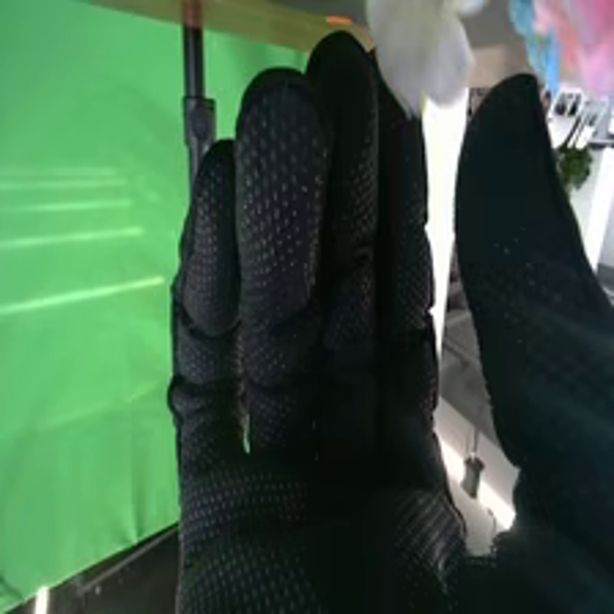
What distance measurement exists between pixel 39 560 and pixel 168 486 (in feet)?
1.334

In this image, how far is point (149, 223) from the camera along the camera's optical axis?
41.66 inches

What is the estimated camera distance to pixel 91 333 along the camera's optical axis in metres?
1.003

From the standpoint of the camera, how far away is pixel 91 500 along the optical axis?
1082 mm

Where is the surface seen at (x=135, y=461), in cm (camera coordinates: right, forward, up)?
(-66.1, 116.7, -33.5)

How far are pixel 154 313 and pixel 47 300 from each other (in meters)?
0.301

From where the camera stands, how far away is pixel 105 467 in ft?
3.601

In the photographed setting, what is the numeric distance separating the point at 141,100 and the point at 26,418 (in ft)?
2.116

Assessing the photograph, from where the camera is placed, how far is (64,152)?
892mm

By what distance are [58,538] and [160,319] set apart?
51.6cm

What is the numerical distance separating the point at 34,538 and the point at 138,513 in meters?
0.310

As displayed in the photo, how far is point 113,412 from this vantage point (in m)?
1.084

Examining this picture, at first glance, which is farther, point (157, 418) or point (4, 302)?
point (157, 418)

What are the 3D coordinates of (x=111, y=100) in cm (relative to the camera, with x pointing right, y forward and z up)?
(-60.5, 93.3, 35.1)

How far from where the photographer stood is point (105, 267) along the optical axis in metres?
0.999

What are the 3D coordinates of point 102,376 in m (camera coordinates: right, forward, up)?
(-0.703, 1.043, -0.137)

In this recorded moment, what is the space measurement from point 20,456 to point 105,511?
284 mm

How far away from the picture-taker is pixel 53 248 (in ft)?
2.985

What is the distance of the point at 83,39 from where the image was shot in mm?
870
